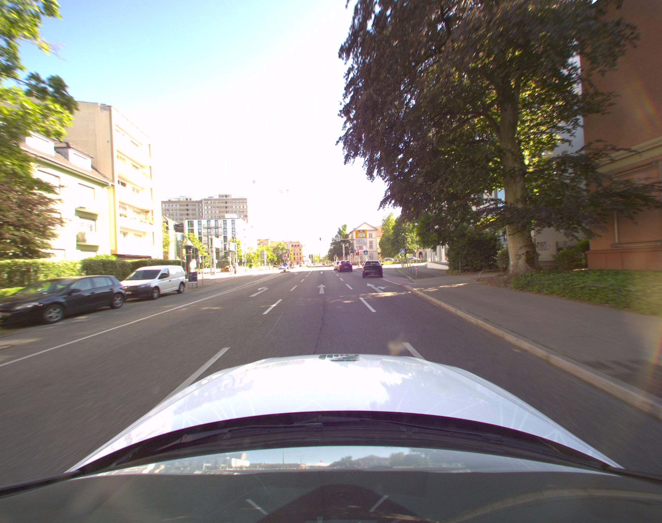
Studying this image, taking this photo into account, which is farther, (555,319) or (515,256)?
(515,256)

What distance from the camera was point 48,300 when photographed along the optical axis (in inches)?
315

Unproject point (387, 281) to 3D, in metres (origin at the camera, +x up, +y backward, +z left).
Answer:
(-1.51, -17.31, -3.62)

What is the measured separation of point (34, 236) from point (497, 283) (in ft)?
77.1

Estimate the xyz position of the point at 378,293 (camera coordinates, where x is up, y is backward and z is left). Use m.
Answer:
(-1.53, -11.45, -1.96)

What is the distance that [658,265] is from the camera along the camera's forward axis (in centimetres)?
883

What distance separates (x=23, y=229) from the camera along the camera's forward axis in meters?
13.4

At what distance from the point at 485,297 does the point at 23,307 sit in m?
14.6

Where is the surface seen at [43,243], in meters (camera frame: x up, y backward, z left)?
(0.94, -14.33, 16.89)

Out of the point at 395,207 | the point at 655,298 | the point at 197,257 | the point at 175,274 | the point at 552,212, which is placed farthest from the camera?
the point at 197,257

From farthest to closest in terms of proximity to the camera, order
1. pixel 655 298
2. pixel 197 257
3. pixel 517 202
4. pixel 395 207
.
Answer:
pixel 197 257 → pixel 395 207 → pixel 517 202 → pixel 655 298

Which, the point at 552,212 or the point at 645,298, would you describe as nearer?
the point at 645,298

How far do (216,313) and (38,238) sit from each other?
559 inches

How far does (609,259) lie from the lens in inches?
404

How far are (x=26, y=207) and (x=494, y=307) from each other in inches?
878

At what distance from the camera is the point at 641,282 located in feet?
19.7

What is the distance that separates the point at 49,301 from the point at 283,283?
1170cm

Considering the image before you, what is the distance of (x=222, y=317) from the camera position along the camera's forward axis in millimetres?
7211

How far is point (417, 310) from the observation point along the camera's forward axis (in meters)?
7.58

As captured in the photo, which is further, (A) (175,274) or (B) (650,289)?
(A) (175,274)

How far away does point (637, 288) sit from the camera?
18.9 ft

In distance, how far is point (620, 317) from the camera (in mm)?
5096

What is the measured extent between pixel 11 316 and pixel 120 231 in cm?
2516
